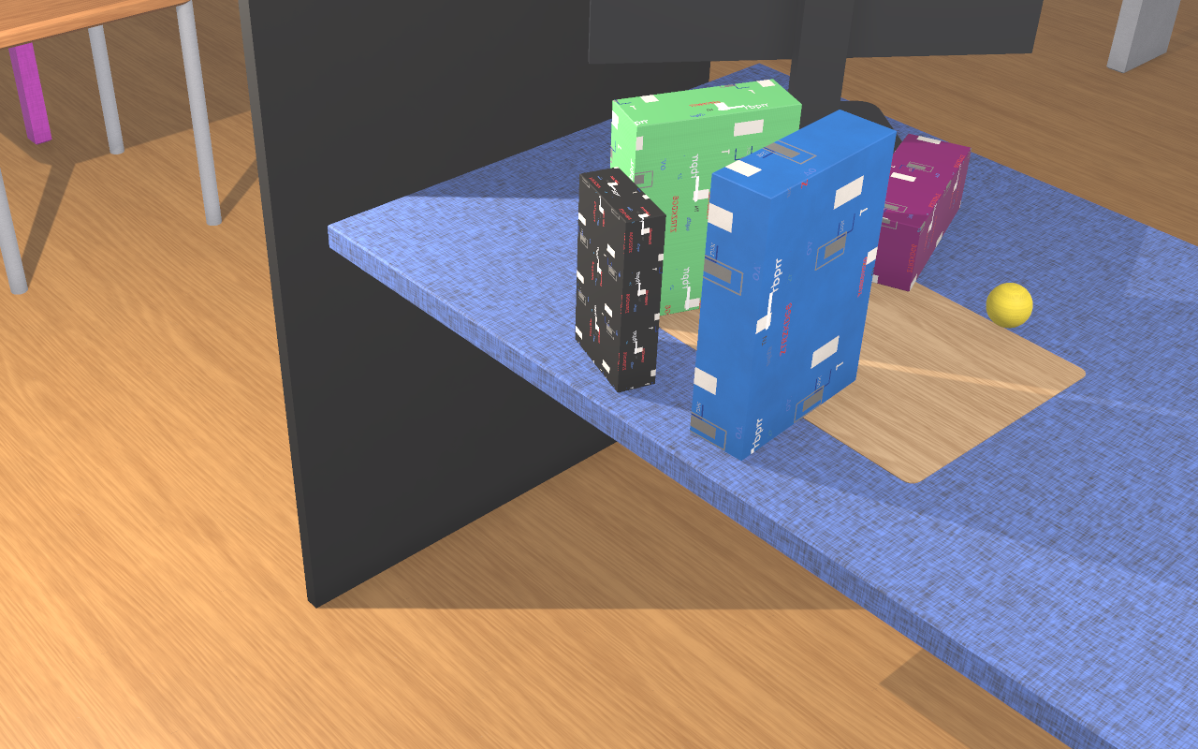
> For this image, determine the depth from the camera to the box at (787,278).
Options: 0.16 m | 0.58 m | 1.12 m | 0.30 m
1.12 m
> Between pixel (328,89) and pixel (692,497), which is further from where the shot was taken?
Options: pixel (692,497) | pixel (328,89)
pixel (692,497)
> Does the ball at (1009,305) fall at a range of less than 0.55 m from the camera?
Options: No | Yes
No
